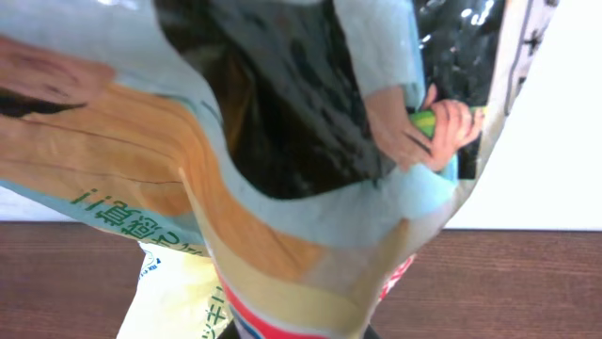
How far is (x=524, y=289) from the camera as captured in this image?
0.235m

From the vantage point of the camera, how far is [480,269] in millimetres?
249

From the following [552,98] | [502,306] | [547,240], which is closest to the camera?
[552,98]

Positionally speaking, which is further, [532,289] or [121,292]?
[121,292]

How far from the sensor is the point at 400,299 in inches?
9.48

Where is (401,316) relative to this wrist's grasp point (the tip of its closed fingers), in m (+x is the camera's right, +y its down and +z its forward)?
(0.079, 0.079, 0.138)

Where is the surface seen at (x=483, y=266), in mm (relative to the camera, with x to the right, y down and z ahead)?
(153, 81, 250)

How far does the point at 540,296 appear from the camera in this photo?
23.1cm

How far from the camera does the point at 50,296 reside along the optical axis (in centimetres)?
27.8

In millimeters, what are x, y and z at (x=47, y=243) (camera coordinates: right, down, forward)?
(-263, 79, 317)

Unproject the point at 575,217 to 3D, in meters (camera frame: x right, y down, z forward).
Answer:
(0.236, 0.042, 0.258)

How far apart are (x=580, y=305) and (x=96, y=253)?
418 mm

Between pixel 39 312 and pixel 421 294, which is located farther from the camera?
pixel 39 312

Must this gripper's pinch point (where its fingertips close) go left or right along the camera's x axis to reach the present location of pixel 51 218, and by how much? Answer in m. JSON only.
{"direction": "left", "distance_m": 0.272}

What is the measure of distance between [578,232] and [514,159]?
0.121 metres

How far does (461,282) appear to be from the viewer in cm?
24.4

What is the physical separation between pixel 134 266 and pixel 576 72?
35.5 cm

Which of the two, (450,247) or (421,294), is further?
(450,247)

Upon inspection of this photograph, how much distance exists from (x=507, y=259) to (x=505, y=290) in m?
0.027

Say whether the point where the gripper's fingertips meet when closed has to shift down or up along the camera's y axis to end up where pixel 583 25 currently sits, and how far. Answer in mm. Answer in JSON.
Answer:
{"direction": "up", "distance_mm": 100}

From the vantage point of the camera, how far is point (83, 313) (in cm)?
26.4

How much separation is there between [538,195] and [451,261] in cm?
8.5

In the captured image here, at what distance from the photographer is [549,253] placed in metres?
0.250

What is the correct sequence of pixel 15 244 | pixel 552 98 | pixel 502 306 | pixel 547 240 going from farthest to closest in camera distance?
pixel 15 244, pixel 547 240, pixel 502 306, pixel 552 98

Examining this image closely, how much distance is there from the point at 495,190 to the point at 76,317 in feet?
1.197

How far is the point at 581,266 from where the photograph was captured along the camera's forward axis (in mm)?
241

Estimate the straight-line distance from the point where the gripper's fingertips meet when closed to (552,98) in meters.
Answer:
0.178
